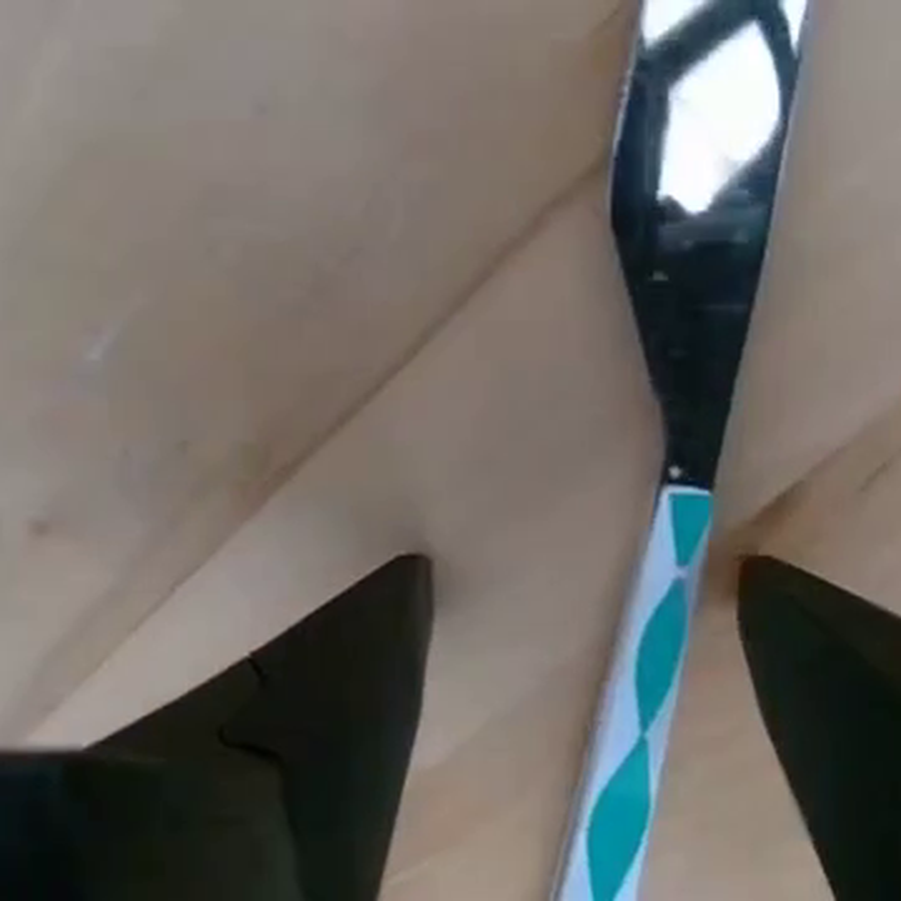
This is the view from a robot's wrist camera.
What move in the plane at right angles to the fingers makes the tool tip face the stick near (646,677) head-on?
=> right by 8 mm, down by 9 mm
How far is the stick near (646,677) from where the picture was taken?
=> ~109 mm
